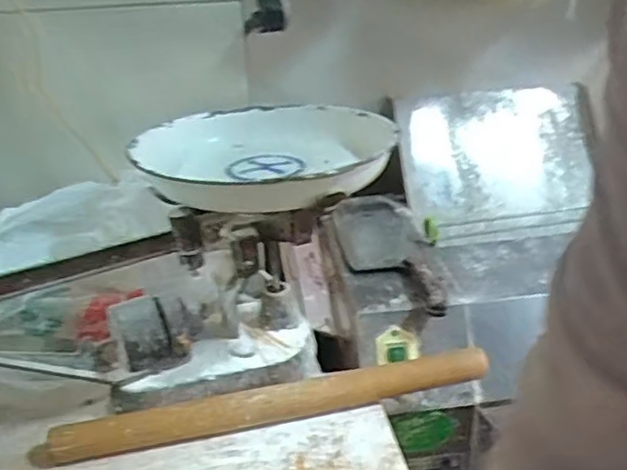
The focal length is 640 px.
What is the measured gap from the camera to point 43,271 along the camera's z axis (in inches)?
22.71

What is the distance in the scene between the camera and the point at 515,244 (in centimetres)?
90.4

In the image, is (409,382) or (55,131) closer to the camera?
(409,382)

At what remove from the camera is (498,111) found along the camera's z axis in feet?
3.511

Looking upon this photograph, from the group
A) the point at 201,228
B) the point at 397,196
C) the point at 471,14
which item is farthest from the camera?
the point at 471,14

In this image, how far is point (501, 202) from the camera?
1.027m

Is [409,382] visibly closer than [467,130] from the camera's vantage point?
Yes

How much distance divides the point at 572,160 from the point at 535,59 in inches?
7.05

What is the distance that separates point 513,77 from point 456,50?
7.70 inches

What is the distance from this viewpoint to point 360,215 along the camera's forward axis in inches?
38.75

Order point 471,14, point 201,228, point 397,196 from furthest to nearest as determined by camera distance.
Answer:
point 471,14, point 397,196, point 201,228

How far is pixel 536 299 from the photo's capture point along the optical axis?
31.17 inches

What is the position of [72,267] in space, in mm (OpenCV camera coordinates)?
(-224, 30, 593)

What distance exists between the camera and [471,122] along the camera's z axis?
41.74 inches

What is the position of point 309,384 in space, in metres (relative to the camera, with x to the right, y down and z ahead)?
(-0.005, 0.153, 0.656)

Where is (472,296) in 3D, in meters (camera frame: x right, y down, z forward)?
(0.196, 0.076, 0.784)

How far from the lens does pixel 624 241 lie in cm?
27.1

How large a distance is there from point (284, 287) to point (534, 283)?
320 mm

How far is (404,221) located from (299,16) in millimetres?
349

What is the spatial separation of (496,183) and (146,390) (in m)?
0.673

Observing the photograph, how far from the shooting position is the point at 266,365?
675 mm

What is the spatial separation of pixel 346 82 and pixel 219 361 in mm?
559
